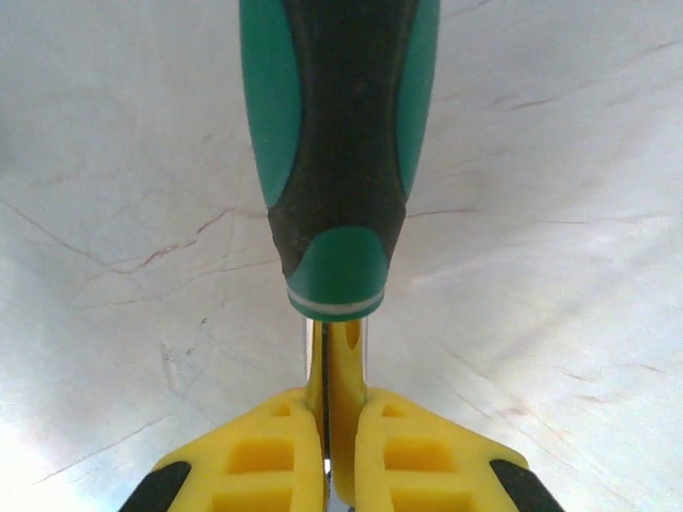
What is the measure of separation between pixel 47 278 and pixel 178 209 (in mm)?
44

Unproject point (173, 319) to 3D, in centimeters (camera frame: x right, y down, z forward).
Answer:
(-4.5, 1.7, 11.6)

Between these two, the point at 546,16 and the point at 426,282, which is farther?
the point at 426,282

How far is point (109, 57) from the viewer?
0.09 metres

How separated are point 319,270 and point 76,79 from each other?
7.2cm

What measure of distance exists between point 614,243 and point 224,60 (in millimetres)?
102

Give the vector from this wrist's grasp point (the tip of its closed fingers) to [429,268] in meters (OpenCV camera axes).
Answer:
(0.023, -0.032, 0.015)

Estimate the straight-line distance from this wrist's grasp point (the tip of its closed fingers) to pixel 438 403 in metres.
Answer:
0.05

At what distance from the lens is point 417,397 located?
12.5 centimetres

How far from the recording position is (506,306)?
112mm

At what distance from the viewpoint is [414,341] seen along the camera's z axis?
117 mm

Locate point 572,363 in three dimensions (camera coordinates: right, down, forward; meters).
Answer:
(0.068, 0.030, 0.119)

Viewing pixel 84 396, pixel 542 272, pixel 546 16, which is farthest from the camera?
pixel 84 396

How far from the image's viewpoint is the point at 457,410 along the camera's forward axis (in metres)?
0.13

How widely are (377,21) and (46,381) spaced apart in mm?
137

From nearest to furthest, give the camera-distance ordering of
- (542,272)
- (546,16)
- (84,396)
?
(546,16)
(542,272)
(84,396)

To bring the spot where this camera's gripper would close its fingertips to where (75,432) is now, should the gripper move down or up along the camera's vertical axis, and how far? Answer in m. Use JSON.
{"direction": "down", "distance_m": 0.022}

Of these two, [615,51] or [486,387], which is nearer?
[615,51]

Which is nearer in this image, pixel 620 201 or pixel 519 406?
pixel 620 201

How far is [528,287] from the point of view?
109mm

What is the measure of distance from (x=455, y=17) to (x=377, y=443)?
0.08 m

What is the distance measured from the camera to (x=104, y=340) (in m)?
0.12

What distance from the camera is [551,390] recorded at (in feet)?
0.41

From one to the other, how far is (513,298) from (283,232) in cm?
7.3

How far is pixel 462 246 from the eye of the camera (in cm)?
10.5

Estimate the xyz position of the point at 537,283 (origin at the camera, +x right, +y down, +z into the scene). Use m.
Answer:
(0.053, 0.007, 0.109)

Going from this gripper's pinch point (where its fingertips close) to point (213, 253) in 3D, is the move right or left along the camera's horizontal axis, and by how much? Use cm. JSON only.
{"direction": "left", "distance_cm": 3.2}
